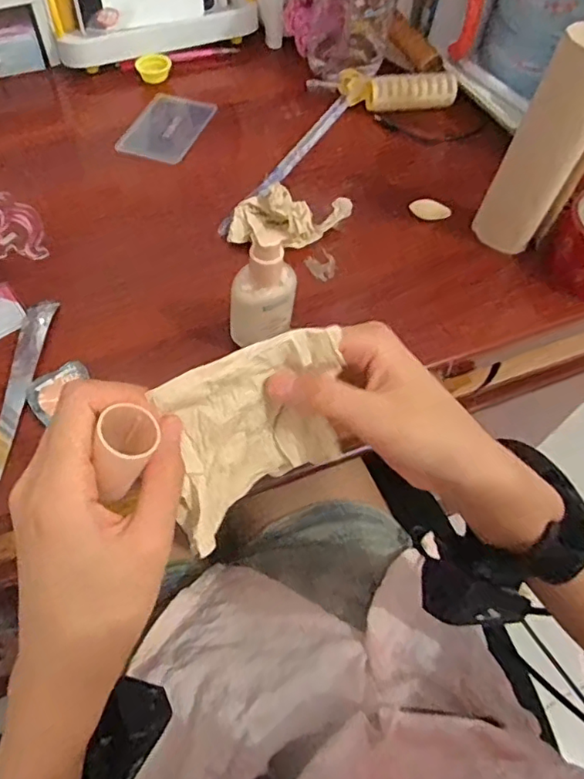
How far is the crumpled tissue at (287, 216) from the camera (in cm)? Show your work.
Opposite edges: (234, 208), (349, 216)
True size ≈ 9.5 cm
Size in pixels = √((349 − 234)² + (216 − 208)²) = 115 px
Focal length ≈ 570 px
Distance = focal length × true size ÷ size in pixels = 570 × 9.5 ÷ 115 = 47.1 cm
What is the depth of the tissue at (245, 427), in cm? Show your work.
Opposite edges: (156, 409), (341, 330)
True size ≈ 9.3 cm
Size in pixels = √((341 − 156)² + (409 − 330)²) = 201 px
Distance = focal length × true size ÷ size in pixels = 570 × 9.3 ÷ 201 = 26.4 cm
